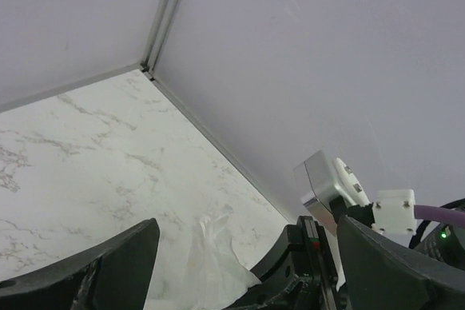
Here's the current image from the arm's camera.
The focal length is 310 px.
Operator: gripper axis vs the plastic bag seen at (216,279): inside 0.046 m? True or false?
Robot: false
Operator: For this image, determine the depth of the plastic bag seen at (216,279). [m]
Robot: It's 0.207 m away.
